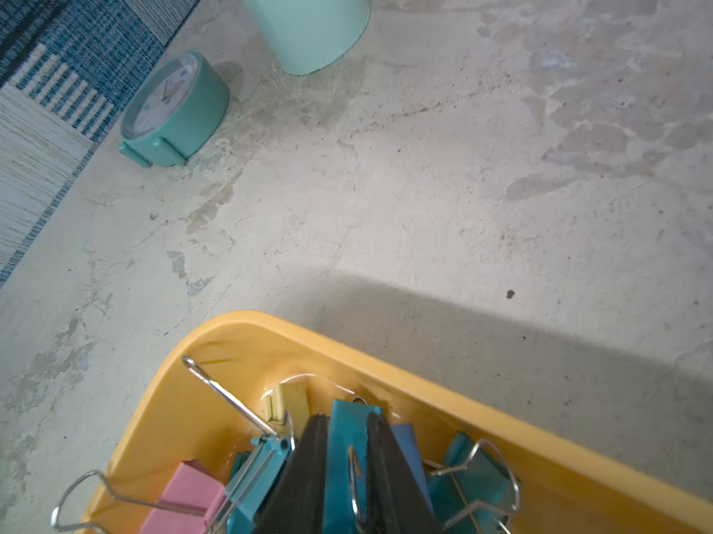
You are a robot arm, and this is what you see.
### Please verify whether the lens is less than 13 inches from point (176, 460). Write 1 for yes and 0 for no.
1

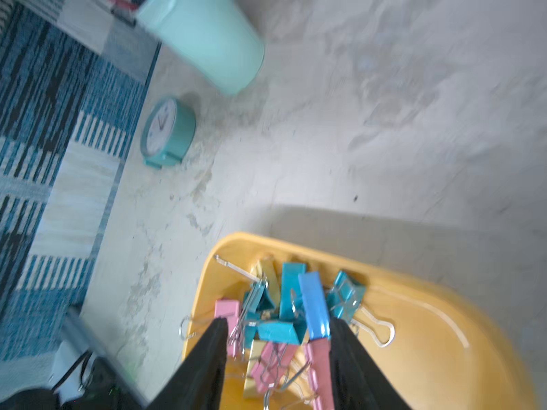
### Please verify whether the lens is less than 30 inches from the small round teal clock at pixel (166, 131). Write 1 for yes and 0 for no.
1

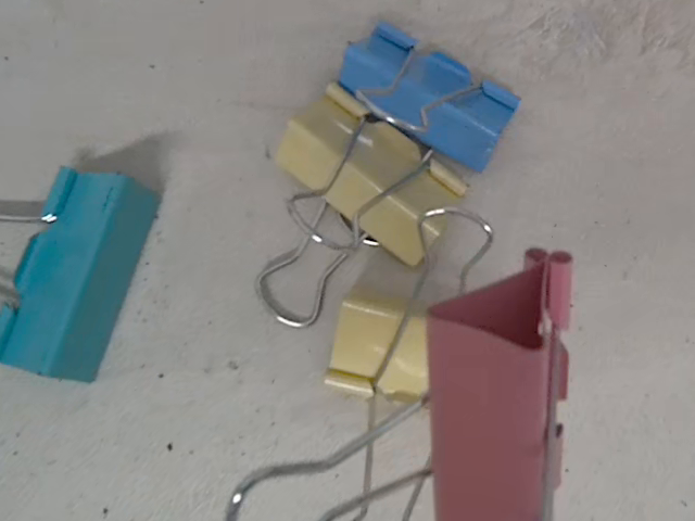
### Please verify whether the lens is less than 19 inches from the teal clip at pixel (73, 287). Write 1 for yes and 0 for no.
1

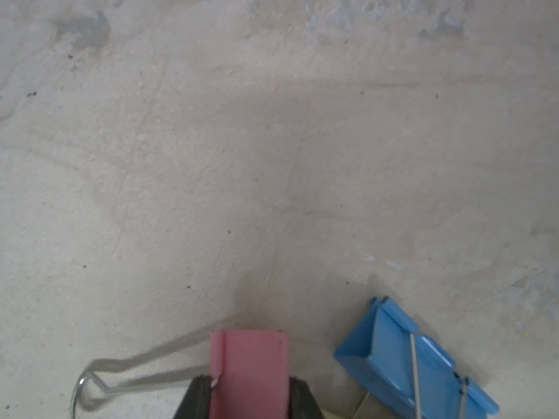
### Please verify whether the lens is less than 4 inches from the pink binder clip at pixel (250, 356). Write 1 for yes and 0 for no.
1

